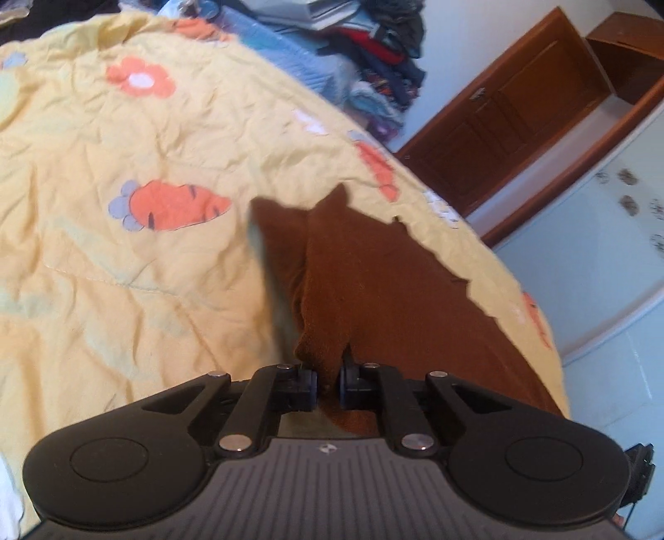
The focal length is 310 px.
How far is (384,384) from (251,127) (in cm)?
33.0

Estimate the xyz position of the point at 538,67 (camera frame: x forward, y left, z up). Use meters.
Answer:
(1.573, -1.660, 1.651)

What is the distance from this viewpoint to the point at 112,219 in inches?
6.60

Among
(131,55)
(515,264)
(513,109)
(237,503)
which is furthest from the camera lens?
(513,109)

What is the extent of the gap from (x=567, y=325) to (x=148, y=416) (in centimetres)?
129.6

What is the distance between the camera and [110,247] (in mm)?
159

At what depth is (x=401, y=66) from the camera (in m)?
1.586

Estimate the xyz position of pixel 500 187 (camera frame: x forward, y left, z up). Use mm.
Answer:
(2418, -1582, 819)

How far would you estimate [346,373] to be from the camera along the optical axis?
109 mm

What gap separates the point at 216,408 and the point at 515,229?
1.720 meters

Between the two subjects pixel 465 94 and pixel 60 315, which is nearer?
pixel 60 315

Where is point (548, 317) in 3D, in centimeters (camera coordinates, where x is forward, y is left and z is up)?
(102.1, -90.0, -15.9)

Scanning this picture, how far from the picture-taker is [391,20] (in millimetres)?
1277

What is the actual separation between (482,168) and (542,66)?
111.8 cm

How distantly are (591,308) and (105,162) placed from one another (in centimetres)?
135.1

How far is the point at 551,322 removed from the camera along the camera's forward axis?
0.995 metres

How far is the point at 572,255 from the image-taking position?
1032 millimetres

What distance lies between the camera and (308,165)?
0.353 meters

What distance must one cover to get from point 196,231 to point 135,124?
0.430 feet

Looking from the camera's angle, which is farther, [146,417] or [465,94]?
[465,94]

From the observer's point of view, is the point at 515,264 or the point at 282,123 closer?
the point at 282,123

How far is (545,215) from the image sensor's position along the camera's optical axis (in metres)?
1.274

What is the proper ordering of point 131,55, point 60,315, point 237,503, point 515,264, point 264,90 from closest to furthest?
point 237,503 → point 60,315 → point 131,55 → point 264,90 → point 515,264
